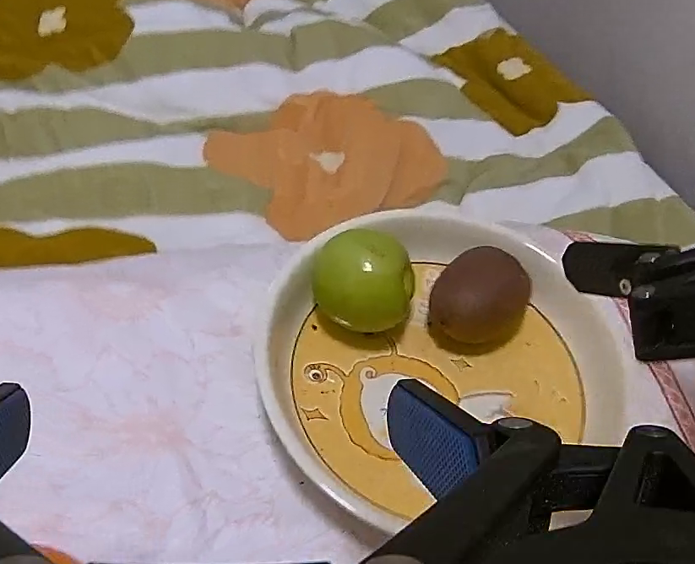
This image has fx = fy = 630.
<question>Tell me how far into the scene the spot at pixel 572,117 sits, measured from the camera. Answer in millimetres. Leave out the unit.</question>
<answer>802</answer>
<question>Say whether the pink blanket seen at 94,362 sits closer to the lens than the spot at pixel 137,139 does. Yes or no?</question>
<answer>yes</answer>
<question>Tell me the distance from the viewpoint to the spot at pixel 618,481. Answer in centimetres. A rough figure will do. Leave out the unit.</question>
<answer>9</answer>
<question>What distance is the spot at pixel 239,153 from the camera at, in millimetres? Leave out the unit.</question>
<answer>705</answer>
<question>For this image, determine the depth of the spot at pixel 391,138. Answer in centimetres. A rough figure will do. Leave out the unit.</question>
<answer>75</answer>
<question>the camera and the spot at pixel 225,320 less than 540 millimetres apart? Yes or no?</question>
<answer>yes</answer>
